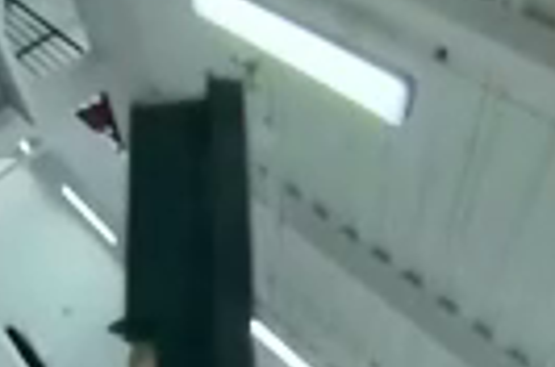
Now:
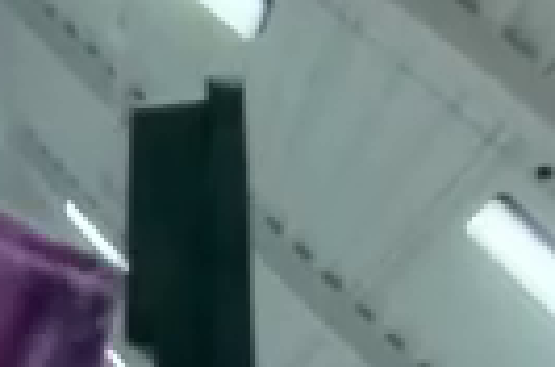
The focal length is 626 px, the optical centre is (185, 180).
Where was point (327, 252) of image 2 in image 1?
[508, 328]
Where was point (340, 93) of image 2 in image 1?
[497, 163]
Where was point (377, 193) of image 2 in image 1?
[552, 259]
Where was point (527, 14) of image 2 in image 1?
out of view
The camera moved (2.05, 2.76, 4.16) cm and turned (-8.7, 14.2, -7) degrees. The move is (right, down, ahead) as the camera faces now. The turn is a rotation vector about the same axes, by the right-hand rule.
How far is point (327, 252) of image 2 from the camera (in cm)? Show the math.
Match in image 1: (508, 328)
Lens distortion: too large to triangulate
Depth: about 331.2 cm
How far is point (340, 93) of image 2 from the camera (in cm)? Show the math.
Match in image 1: (497, 163)
Lens distortion: too large to triangulate
Depth: about 259.3 cm
